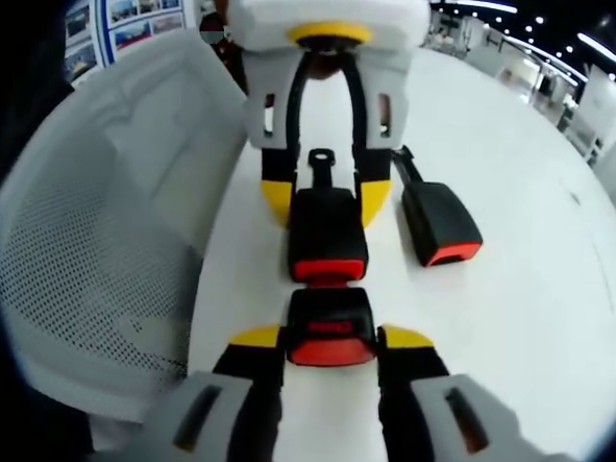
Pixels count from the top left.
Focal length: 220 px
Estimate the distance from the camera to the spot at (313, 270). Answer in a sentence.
Measured from the camera, the spot at (313, 270) is 13.8 cm away.
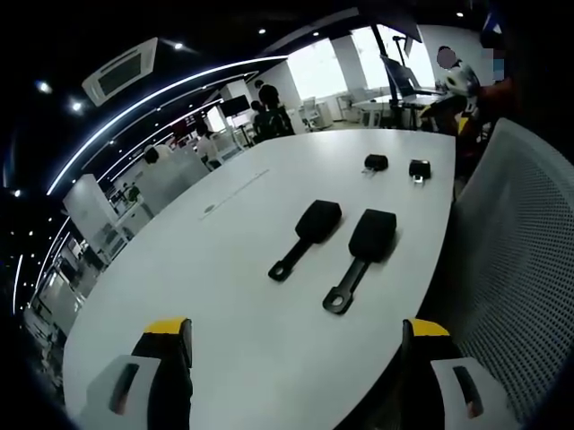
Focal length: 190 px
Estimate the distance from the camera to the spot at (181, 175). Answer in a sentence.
Measured from the camera, the spot at (181, 175) is 108.9 cm away.
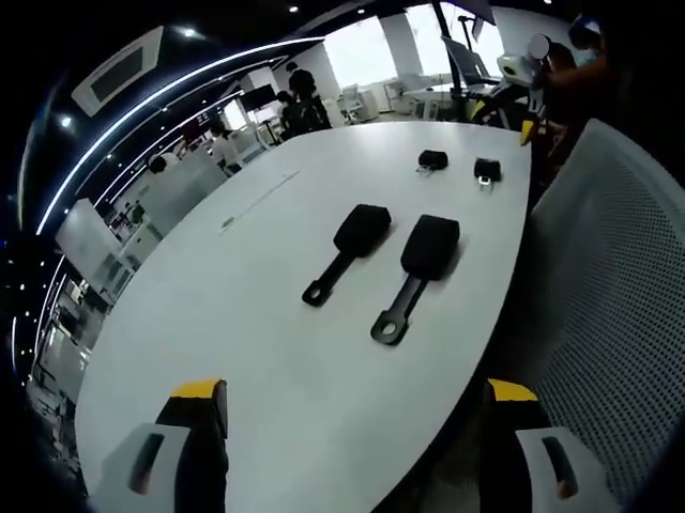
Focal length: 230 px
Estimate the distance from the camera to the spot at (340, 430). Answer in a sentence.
Measured from the camera, the spot at (340, 430) is 16.5 cm away.
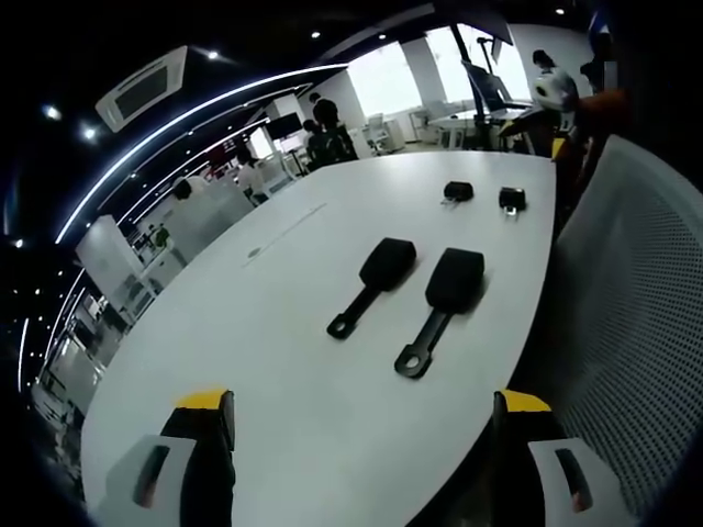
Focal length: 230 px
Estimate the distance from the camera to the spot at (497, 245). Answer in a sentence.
Measured from the camera, the spot at (497, 245) is 28.7 cm away.
